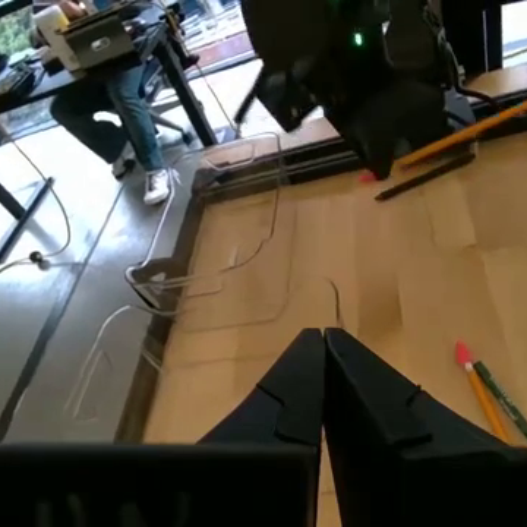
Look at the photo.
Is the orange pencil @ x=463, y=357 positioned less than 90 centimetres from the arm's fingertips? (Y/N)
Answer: Y.
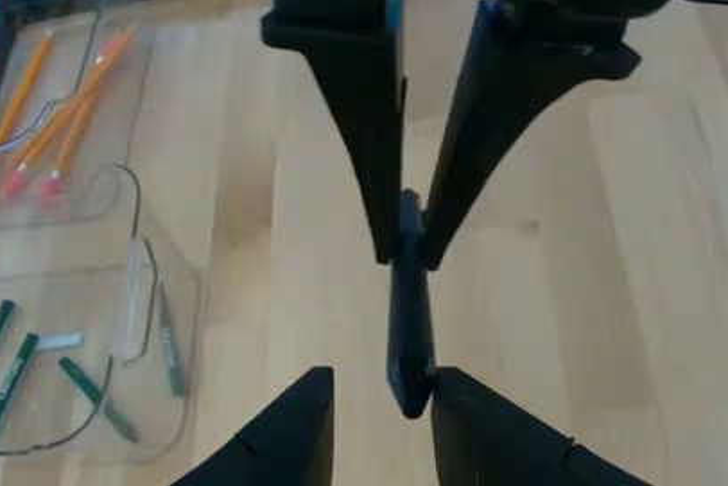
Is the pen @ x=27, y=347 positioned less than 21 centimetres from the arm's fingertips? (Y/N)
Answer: N.
